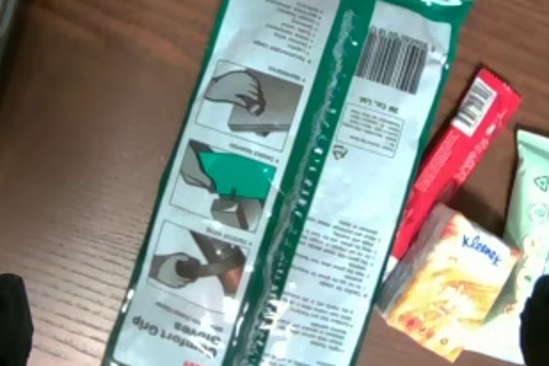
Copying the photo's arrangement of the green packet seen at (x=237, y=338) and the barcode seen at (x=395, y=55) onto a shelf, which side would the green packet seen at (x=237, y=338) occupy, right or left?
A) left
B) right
A) left
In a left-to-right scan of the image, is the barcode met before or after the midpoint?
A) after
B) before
A) after
